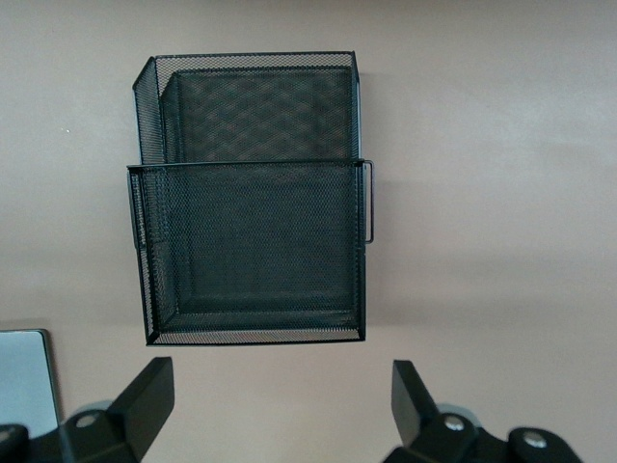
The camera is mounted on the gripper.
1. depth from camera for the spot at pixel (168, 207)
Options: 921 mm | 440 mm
440 mm
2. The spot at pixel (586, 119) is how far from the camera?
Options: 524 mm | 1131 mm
524 mm
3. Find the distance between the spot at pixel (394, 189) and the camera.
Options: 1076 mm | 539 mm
539 mm
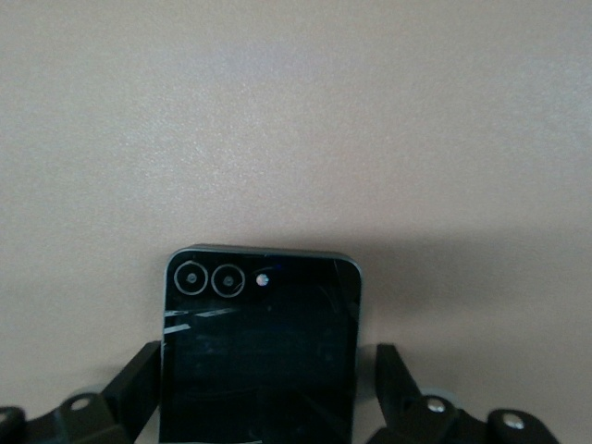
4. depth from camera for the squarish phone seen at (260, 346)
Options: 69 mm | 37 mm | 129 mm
129 mm
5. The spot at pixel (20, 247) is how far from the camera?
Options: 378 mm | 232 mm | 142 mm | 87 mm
142 mm
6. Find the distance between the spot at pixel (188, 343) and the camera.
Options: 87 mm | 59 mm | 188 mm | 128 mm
128 mm
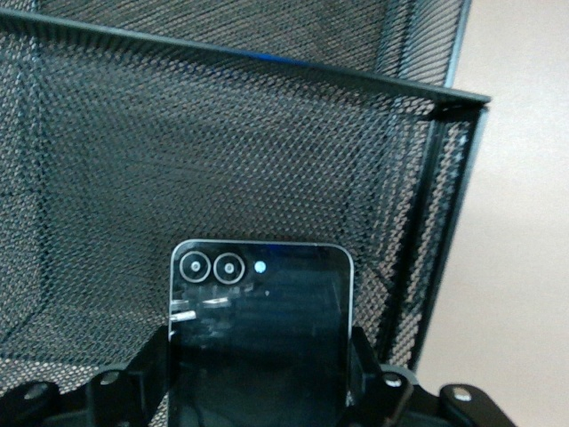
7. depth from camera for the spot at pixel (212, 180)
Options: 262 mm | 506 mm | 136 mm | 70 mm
262 mm
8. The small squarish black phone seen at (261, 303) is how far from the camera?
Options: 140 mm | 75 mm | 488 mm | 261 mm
140 mm
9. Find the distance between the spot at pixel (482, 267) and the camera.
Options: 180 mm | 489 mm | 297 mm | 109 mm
297 mm
